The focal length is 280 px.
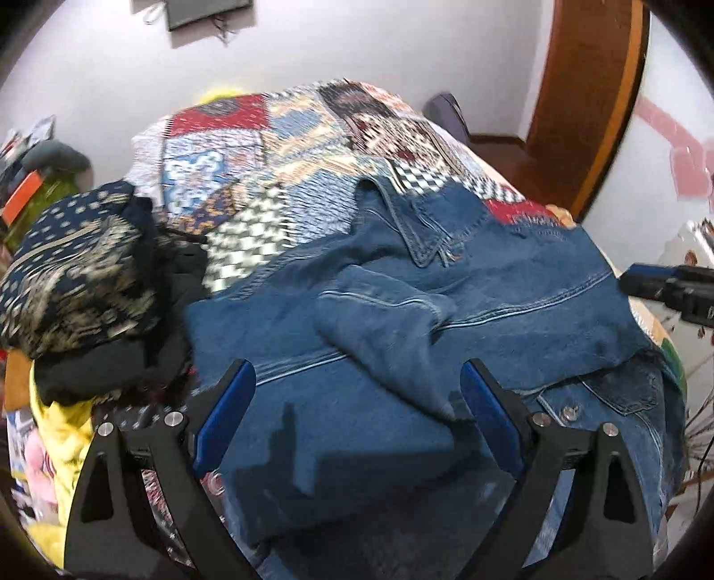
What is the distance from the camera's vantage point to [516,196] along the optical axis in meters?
0.437

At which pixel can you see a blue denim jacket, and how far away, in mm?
[512,285], 266 mm

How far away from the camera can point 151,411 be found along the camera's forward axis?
0.207 metres

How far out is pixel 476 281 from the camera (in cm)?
26.0

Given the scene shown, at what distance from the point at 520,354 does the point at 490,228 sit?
191mm

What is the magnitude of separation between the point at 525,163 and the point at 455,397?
6.833 ft

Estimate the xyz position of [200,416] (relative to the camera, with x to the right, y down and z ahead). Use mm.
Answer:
(-50, 41, 70)

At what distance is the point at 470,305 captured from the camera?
0.232m

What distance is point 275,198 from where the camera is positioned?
13.01 inches

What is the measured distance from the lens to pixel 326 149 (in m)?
0.456

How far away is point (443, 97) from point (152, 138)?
1450 mm

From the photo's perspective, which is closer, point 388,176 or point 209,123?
point 388,176

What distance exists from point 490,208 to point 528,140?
1.986 meters

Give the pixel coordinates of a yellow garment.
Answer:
(49, 428)

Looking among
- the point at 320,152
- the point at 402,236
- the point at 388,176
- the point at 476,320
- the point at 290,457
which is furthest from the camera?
the point at 320,152

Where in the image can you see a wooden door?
[579, 111]

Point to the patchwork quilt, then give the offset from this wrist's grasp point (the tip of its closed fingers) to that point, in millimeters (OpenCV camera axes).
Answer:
(268, 133), offset (-197, -379, 389)

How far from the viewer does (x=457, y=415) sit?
13.9 cm

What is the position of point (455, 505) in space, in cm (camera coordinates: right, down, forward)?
(5.4, 12.0, 10.8)

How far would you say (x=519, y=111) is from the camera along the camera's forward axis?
151.0 cm

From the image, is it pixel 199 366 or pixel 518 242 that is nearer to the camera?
pixel 199 366
